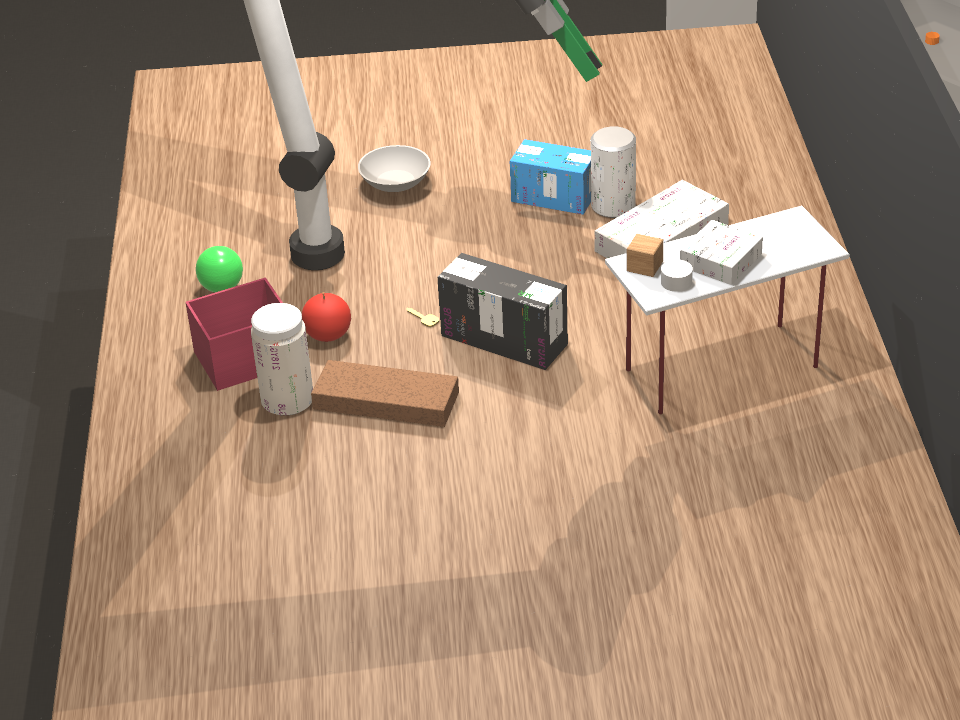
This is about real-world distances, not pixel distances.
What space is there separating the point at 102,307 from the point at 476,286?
4.609 feet

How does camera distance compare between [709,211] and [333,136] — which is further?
[333,136]

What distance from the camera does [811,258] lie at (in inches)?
95.48

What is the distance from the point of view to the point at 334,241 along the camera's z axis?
2760 millimetres

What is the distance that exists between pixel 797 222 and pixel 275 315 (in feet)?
2.249

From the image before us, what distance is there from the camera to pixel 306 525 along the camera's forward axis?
234.7 cm

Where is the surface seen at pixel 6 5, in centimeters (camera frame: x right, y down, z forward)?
(-117.3, -87.9, 475.1)

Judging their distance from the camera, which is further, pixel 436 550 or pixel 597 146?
pixel 597 146

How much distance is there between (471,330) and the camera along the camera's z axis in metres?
2.593

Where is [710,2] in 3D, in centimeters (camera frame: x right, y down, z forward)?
(44.2, -68.6, 367.7)

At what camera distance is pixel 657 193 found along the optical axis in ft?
9.459

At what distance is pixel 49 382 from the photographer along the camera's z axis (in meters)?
3.568

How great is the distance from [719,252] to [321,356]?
1.875 feet

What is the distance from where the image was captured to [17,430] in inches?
136.34

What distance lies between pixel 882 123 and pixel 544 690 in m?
0.889

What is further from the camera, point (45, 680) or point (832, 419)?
point (45, 680)

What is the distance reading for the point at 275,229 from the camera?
112.29 inches
